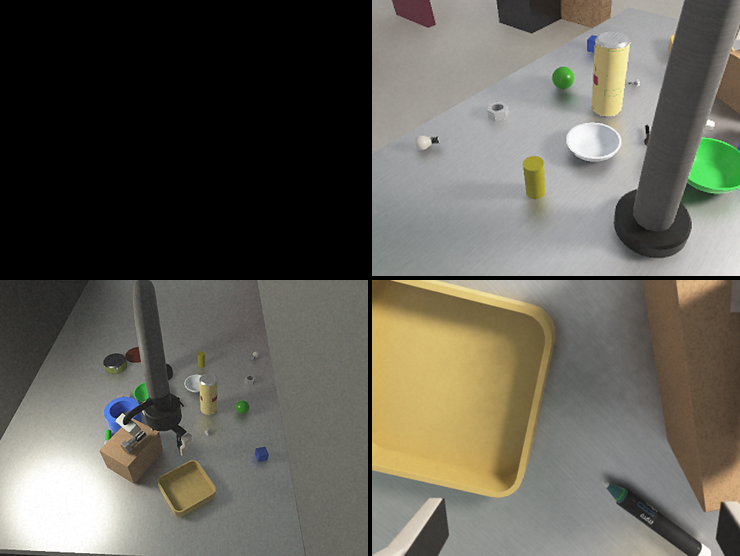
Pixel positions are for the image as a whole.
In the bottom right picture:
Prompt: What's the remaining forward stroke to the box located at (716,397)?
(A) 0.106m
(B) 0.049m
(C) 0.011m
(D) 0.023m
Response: D

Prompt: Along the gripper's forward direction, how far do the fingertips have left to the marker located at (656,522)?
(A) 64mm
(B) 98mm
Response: B

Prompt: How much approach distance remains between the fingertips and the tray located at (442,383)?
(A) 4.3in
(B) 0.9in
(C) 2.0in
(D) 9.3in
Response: A

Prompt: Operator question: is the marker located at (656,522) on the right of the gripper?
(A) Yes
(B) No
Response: A

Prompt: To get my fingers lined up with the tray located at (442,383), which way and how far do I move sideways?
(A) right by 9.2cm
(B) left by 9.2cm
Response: B

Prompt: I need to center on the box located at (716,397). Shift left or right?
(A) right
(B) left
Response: A

